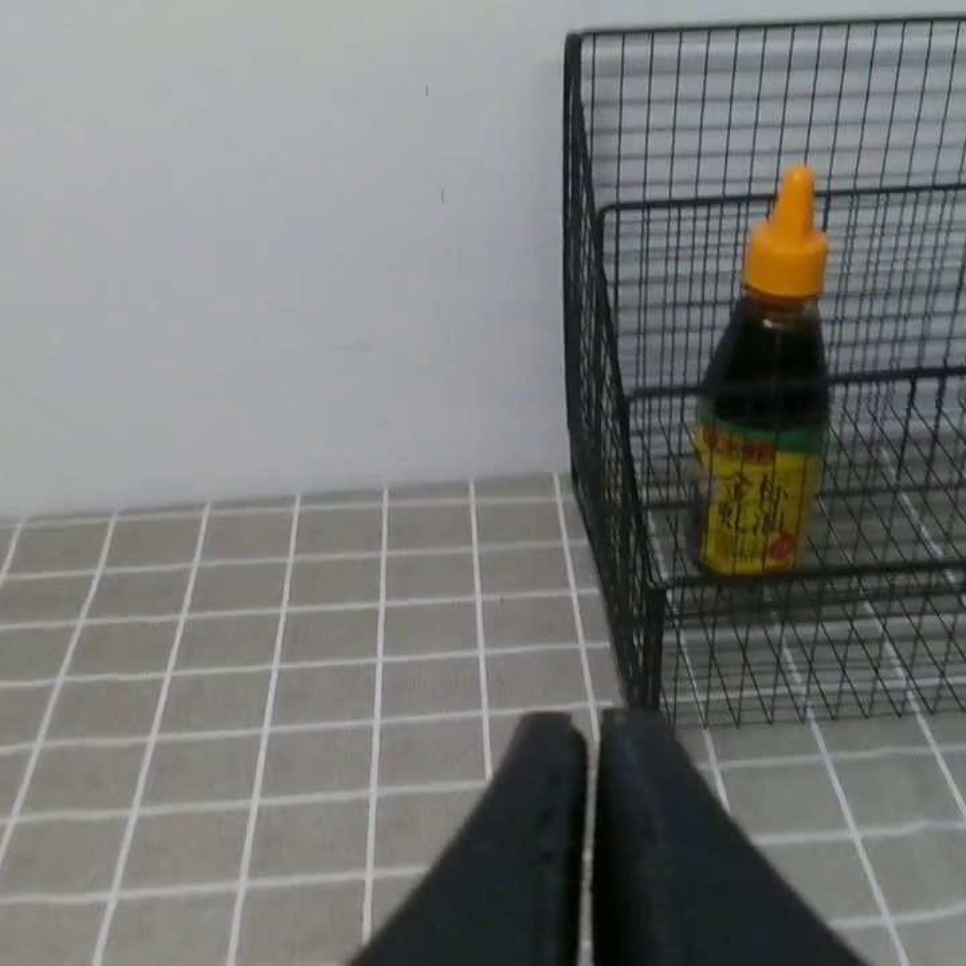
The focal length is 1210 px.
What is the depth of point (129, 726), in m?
0.533
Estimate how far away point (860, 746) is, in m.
0.523
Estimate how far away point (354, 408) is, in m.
0.649
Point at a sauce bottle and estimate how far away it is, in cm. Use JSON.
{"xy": [764, 404], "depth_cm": 48.3}
